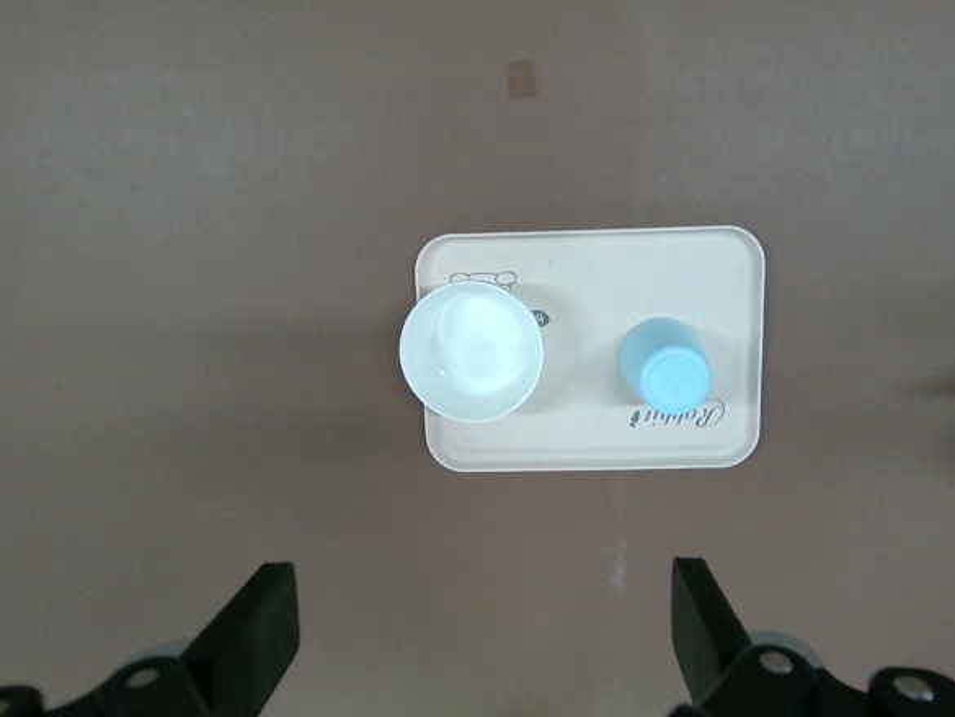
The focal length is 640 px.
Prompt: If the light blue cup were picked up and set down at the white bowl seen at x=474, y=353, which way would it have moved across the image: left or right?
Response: left

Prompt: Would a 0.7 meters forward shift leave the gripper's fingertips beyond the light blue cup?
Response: Yes.

